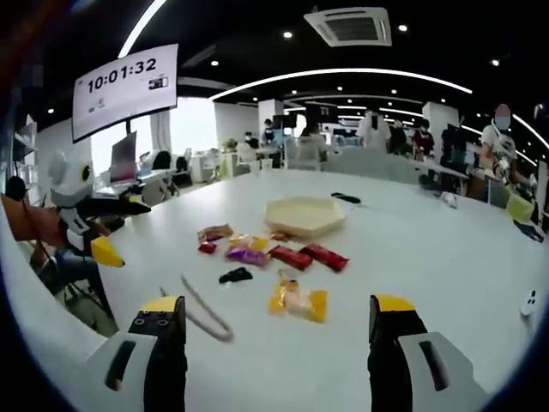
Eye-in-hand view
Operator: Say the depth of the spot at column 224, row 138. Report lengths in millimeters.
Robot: I'd estimate 5288 millimeters.
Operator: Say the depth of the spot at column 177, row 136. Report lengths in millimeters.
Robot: I'd estimate 4171 millimeters.
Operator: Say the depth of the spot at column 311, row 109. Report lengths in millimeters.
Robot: I'd estimate 2583 millimeters.
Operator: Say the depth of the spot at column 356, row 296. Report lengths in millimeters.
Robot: I'd estimate 229 millimeters.
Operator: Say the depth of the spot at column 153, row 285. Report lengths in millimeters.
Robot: I'd estimate 247 millimeters.
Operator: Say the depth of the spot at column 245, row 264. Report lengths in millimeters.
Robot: I'd estimate 316 millimeters.
